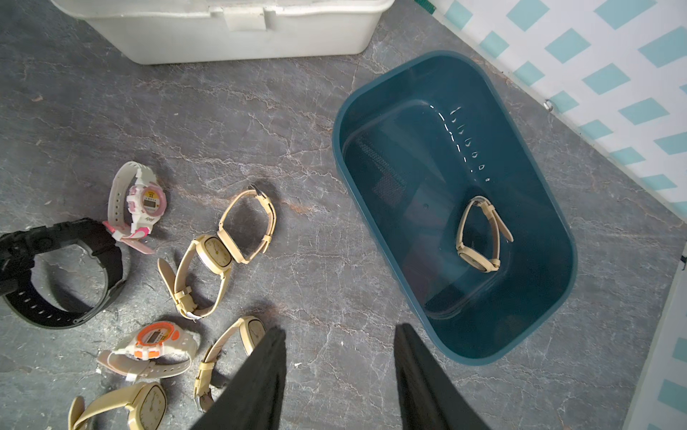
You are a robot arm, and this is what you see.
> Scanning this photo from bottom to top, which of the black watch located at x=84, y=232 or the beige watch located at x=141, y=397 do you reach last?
the black watch
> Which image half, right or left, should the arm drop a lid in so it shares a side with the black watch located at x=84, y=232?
left
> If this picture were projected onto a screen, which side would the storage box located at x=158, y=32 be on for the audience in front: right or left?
left
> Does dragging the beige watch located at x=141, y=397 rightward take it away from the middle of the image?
no
